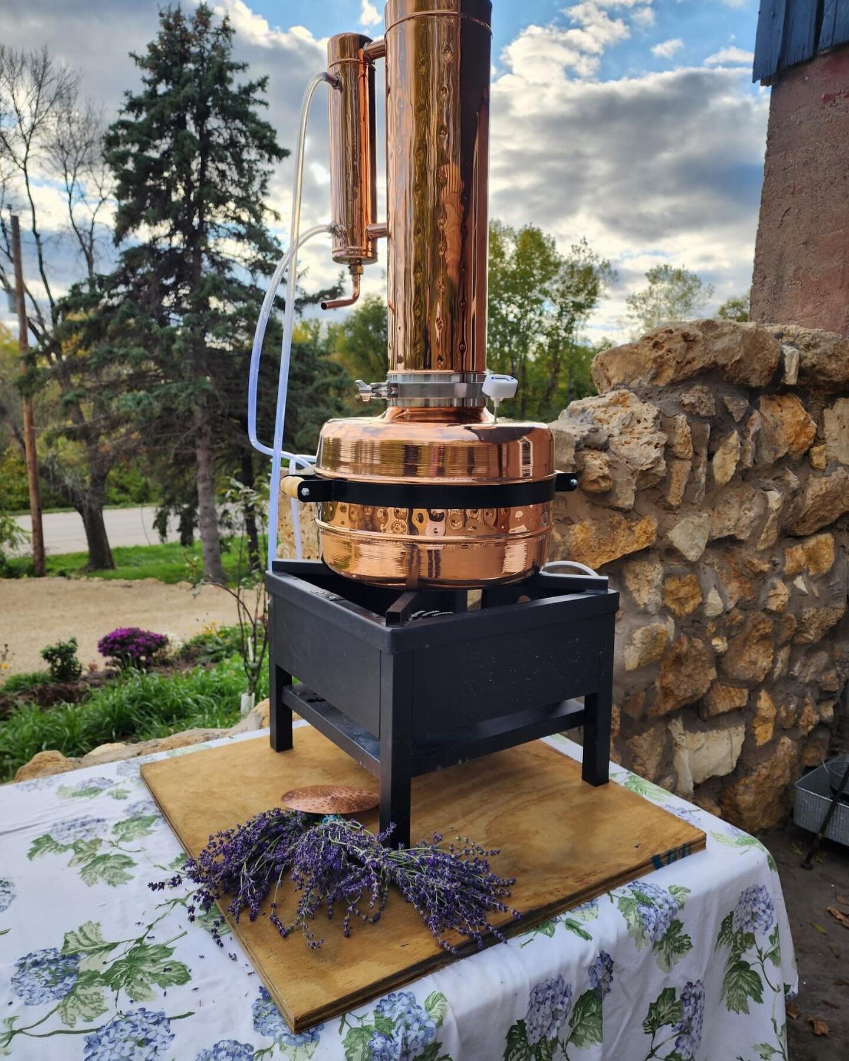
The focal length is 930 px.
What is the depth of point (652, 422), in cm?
207.6
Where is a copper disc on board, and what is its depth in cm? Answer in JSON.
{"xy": [329, 799], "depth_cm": 128.8}
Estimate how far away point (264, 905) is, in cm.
112.5
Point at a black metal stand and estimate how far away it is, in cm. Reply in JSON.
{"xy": [438, 672], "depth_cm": 119.7}
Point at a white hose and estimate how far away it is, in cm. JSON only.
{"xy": [286, 343], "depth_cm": 150.5}
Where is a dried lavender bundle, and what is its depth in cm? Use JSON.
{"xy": [344, 876], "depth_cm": 113.2}
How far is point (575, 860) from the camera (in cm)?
122.8
